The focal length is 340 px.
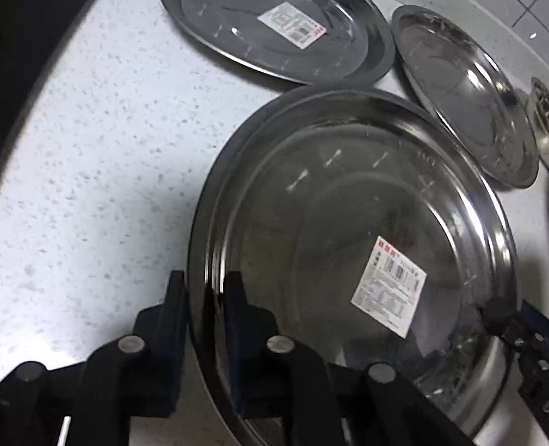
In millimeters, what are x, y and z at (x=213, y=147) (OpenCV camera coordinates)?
(-30, -37, 159)

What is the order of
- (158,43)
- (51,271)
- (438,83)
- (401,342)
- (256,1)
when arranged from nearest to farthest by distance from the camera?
(51,271) < (401,342) < (158,43) < (256,1) < (438,83)

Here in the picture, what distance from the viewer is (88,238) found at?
0.417 feet

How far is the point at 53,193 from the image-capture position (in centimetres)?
12.6

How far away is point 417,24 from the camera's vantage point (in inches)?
10.20

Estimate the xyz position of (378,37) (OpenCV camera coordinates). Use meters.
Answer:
(0.087, -0.138, 0.221)

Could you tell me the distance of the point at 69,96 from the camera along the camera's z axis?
0.141 metres

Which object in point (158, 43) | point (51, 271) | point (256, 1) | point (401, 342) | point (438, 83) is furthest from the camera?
point (438, 83)

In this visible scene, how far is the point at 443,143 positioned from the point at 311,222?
0.100m

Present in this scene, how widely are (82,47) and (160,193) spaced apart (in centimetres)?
10.6

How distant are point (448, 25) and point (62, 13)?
34.1cm

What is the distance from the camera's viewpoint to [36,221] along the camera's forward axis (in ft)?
0.393

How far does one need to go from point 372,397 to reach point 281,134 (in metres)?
0.109

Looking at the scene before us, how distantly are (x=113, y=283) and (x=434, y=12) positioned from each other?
0.352 m

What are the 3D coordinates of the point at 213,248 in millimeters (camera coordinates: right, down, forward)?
(-22, 9, 119)

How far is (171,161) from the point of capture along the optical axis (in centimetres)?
15.0

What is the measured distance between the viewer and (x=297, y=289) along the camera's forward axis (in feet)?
0.447

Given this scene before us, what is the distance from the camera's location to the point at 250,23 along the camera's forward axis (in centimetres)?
19.5

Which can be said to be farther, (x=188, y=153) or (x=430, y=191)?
(x=430, y=191)

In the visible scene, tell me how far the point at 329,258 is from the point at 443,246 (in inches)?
3.03

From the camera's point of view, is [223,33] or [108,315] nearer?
[108,315]

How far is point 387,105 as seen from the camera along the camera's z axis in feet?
0.535

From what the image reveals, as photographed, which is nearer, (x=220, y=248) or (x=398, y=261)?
(x=220, y=248)
